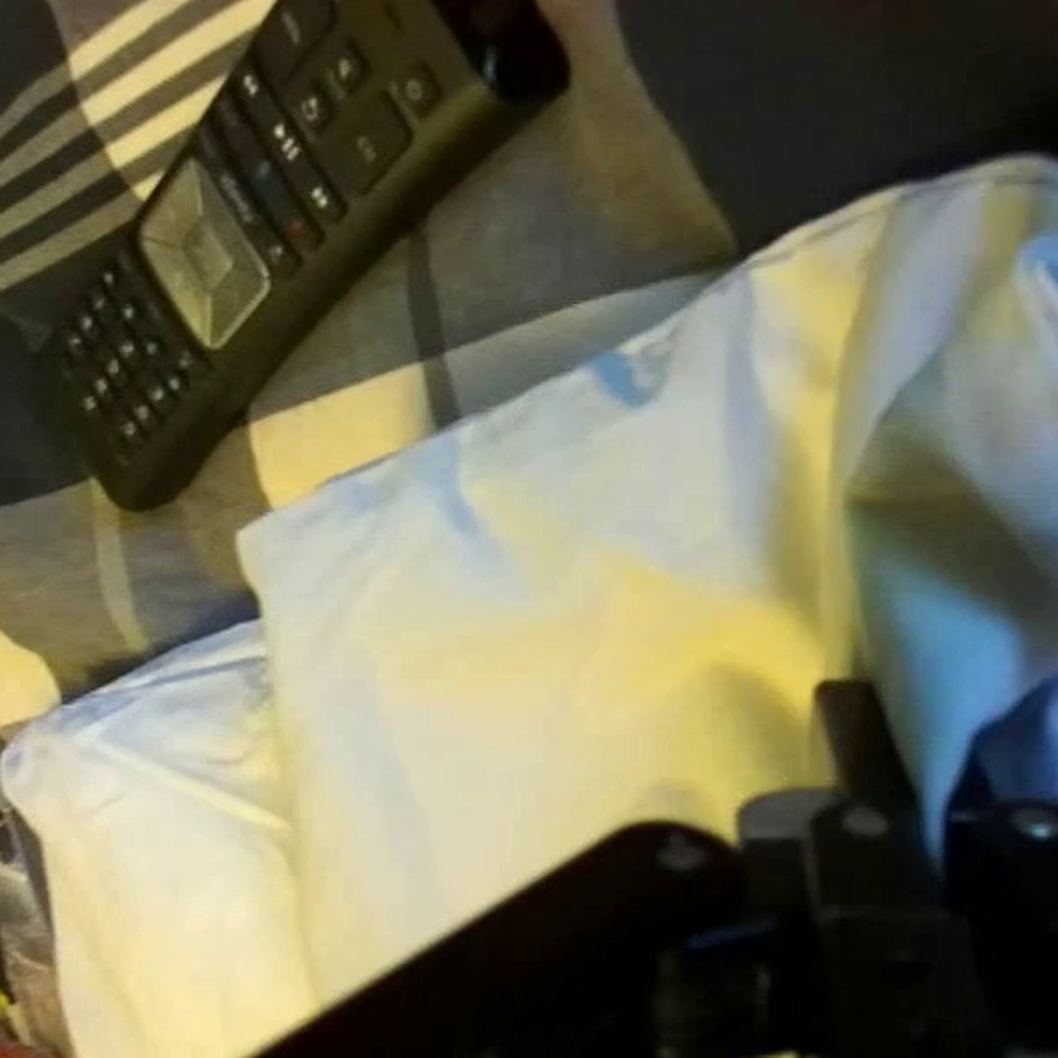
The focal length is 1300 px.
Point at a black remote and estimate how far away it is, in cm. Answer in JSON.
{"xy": [380, 90], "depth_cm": 25.6}
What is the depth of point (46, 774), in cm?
38.0
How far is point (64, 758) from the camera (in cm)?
37.3
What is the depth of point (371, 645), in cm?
24.4
